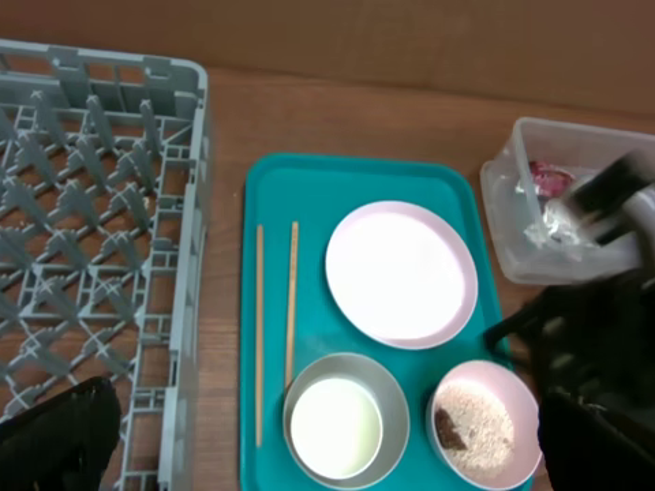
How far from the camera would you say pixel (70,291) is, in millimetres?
Somewhere near 449 mm.
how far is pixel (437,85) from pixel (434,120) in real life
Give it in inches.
The distance is about 2.6 in.
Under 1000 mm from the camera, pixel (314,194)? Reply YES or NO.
YES.
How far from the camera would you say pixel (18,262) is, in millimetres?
Roughly 429 mm.
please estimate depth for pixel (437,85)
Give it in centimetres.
Roughly 69.1 cm.
